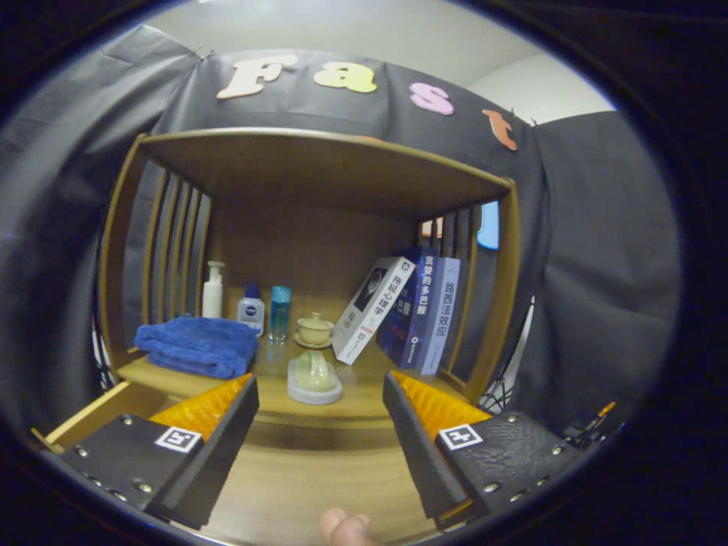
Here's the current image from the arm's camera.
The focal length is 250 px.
> Which is the closer of the two, pixel (422, 251) or the counter located at (349, 409)? Reply in plain English.
From the camera's viewpoint, the closer of pixel (422, 251) and the counter located at (349, 409) is the counter located at (349, 409).
> what depth is pixel (163, 191) at
Reply in plain English.
The z-distance from the camera to pixel (163, 191) is 0.287 m.
> Please report the distance between the lens and pixel (135, 225). Reply in plain English.
The estimated depth of pixel (135, 225) from the camera is 0.455 m.
> Please tell me the depth of pixel (428, 393) as seen from the camera. Reply in plain English.
The depth of pixel (428, 393) is 0.116 m.
